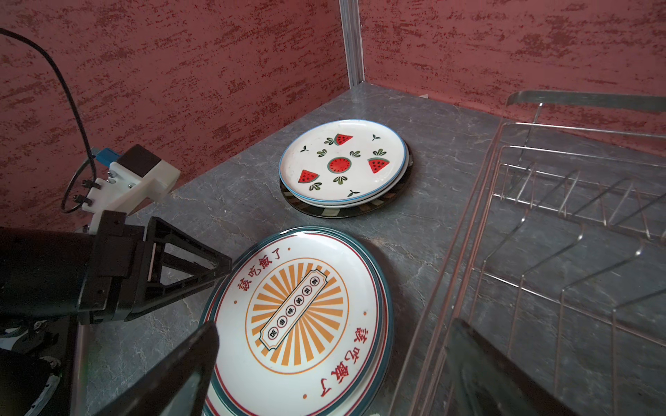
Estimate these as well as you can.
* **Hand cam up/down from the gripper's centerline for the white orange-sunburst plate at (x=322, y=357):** down
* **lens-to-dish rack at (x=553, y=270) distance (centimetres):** 24.4
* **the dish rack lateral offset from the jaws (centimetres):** right: 23.8
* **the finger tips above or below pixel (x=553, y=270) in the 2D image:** below
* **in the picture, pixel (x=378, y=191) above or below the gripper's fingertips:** above
